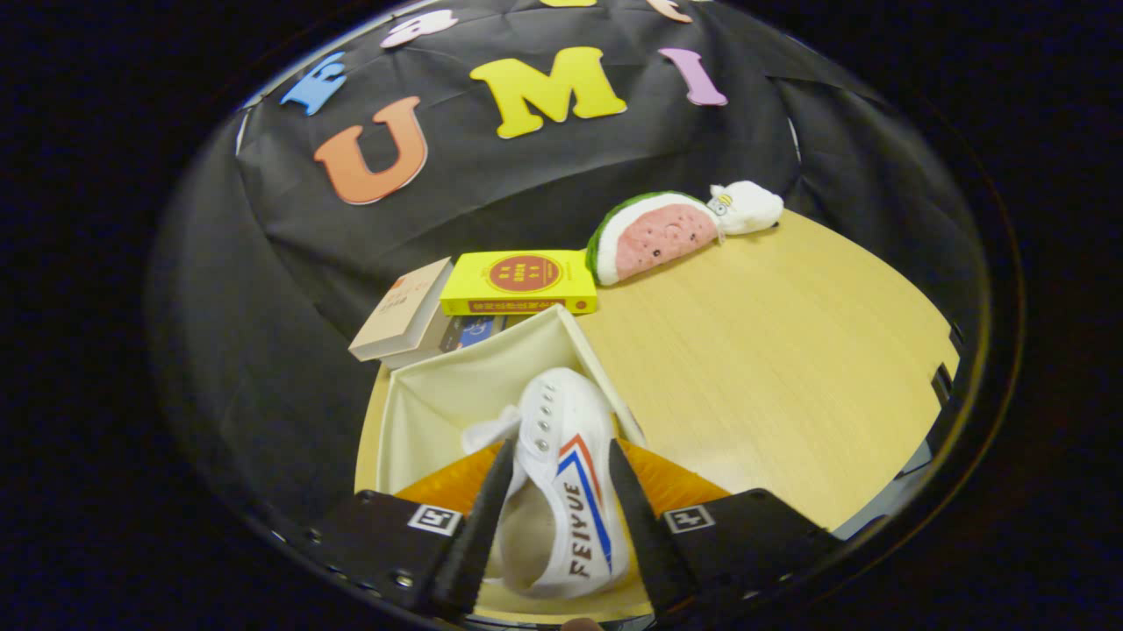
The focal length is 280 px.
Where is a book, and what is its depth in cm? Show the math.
Position in the image: (504, 283)
Edge pixels: (446, 283), (593, 281)
Apparent size = √((593 − 446)² + (283 − 281)²) = 147 px
Physical size ≈ 26.1 cm
Distance from the camera = focal length × physical size / apparent size = 280 × 26.1 / 147 = 49.7 cm
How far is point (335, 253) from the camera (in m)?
0.560
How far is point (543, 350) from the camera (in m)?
0.261
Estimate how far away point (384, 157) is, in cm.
46.9
